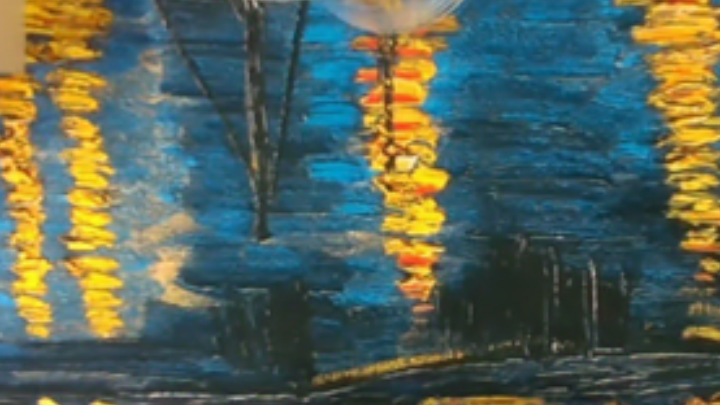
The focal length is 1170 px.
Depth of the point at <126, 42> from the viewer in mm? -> About 484 mm.
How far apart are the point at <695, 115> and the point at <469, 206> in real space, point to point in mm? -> Just about 91 mm.
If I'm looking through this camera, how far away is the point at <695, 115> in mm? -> Approximately 426 mm.
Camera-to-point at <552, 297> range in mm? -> The point at <552, 297> sits about 439 mm away.
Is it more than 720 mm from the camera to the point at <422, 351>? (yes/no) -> No
